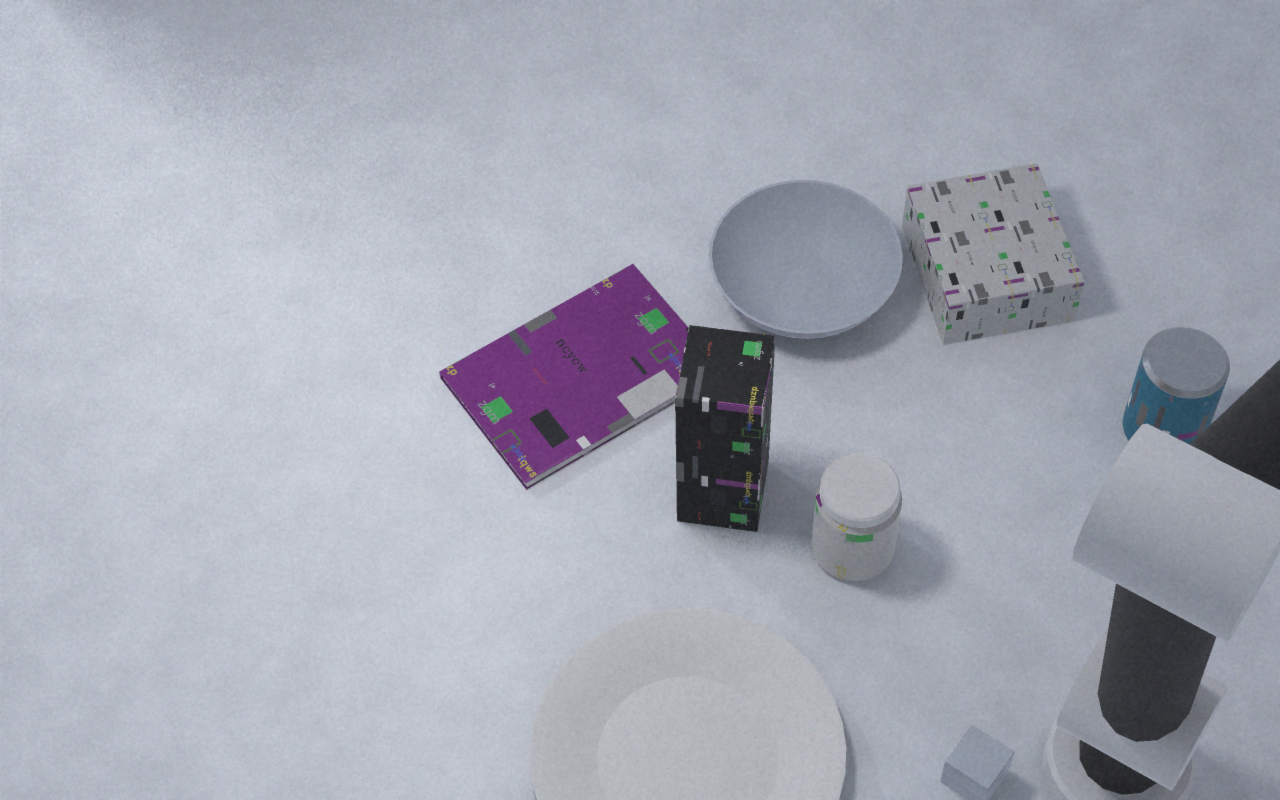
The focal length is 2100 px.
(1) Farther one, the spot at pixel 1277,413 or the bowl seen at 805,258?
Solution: Comparing the bowl seen at 805,258 and the spot at pixel 1277,413, the more distant object is the bowl seen at 805,258.
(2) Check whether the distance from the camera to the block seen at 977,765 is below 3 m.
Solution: Yep.
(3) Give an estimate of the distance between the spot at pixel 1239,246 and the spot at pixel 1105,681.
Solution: Between the spot at pixel 1239,246 and the spot at pixel 1105,681, the distance is 0.66 m.
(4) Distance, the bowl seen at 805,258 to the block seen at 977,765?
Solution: The bowl seen at 805,258 and the block seen at 977,765 sit about 0.55 m from each other.
